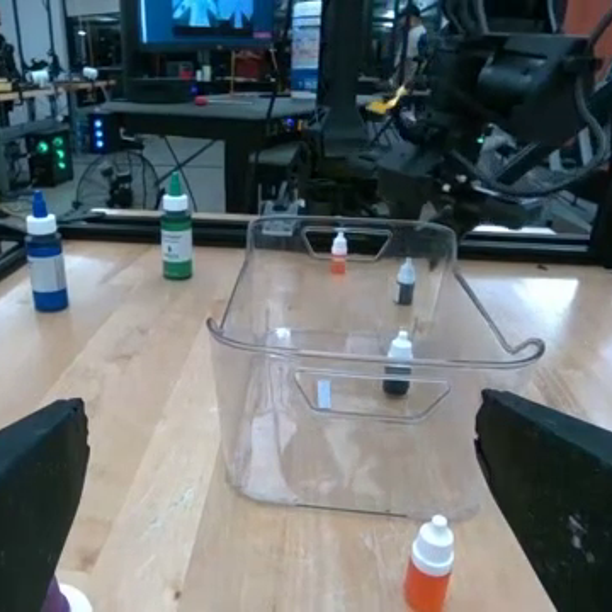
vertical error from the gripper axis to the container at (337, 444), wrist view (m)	down: 0.10
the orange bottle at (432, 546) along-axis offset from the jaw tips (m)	0.09
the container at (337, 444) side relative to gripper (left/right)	right
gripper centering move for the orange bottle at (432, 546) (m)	right: 0.08, down: 0.12
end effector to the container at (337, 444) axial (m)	0.14
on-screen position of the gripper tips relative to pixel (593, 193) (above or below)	below
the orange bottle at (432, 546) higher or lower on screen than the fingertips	lower
